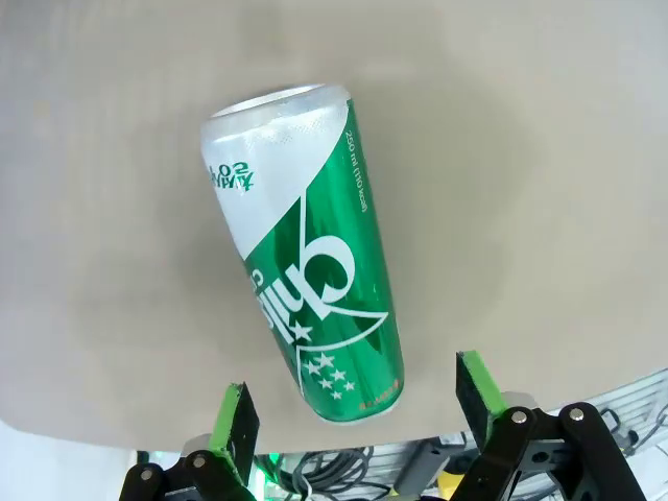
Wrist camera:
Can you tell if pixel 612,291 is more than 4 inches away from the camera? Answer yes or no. yes
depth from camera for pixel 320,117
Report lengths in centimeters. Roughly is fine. Estimated at 10 centimeters.
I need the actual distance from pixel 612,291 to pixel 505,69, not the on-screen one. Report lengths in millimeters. ~155 millimeters
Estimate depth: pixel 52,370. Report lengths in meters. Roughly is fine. Somewhere near 0.18 meters.
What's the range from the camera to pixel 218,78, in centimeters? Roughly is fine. 12 centimeters.
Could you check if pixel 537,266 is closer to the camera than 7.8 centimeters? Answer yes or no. no
